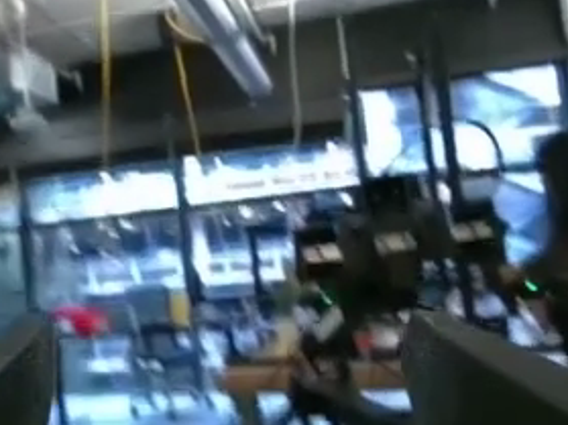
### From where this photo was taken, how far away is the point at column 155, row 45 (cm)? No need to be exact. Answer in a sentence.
Seen from the camera, the point at column 155, row 45 lies at a depth of 517 centimeters.

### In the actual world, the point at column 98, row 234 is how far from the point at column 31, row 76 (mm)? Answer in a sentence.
In the real scene, the point at column 98, row 234 and the point at column 31, row 76 are separated by 1336 millimeters, point to point.

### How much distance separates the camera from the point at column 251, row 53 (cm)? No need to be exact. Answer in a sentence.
The depth of the point at column 251, row 53 is 443 centimeters.

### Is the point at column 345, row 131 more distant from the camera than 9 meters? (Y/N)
N

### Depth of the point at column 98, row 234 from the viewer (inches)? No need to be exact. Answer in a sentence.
In camera coordinates, the point at column 98, row 234 has a depth of 197 inches.

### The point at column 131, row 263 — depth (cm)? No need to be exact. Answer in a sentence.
The range from the camera to the point at column 131, row 263 is 499 centimeters.

